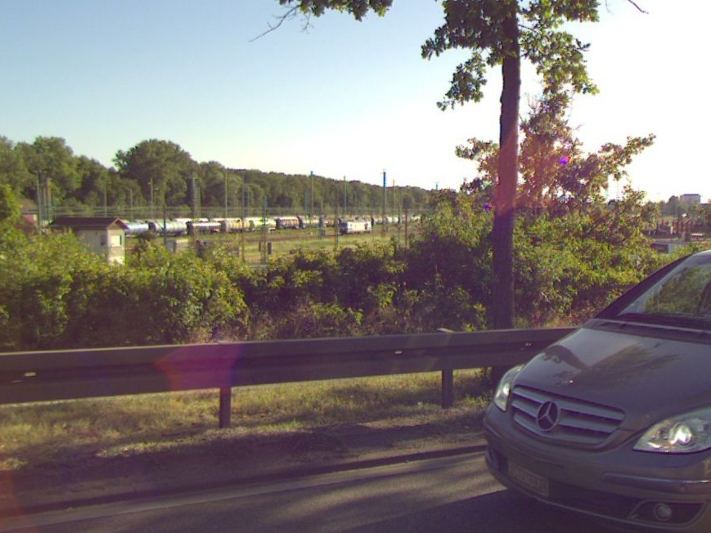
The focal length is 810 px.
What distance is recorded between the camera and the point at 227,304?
1007 cm

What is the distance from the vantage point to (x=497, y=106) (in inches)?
311

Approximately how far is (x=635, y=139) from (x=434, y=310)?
718 cm

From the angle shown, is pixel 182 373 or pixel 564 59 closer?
pixel 182 373

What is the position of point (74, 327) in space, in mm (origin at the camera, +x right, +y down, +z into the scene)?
(-3248, 675, 9581)

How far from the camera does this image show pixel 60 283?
9.11 metres

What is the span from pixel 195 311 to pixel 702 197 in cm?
2014

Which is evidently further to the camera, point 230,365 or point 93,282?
point 93,282

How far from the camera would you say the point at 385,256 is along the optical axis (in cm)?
1213

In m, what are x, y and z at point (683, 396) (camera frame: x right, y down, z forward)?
(1.91, 0.73, 4.59)

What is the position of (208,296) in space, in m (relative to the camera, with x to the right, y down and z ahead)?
(-1.84, 0.36, 10.31)

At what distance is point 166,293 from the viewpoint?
958cm

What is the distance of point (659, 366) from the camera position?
479 cm

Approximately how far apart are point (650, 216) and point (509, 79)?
933 centimetres

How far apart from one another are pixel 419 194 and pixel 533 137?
295 cm

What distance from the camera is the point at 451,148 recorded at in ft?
57.1

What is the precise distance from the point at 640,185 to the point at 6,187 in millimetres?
11743

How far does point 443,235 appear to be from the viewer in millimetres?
12619

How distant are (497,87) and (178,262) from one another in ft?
14.0

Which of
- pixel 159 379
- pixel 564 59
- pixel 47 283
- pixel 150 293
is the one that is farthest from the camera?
pixel 150 293

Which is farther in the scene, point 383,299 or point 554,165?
point 554,165

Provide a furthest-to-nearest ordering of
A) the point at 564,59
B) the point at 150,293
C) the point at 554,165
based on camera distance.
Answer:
the point at 554,165, the point at 150,293, the point at 564,59

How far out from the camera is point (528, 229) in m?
13.8
